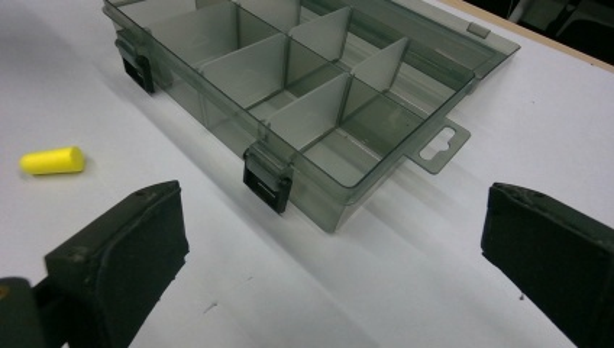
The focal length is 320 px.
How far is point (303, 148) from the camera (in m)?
0.185
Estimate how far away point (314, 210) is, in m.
0.149
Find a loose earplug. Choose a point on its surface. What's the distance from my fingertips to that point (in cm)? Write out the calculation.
Where the fingertips would meet: at (331, 192), depth ≈ 11.2 cm
Loose earplug: at (52, 161), depth ≈ 14.9 cm
Ahead = object depth - fingertip depth = 14.9 - 11.2 = 3.7 cm
Right of the fingertips ≈ -13.0 cm
Down from the fingertips ≈ -1.2 cm
Total distance = √(ahead² + right² + down²) = √(3.7² + (-13.0)² + (-1.2)²) = 13.6 cm
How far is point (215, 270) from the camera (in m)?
0.138
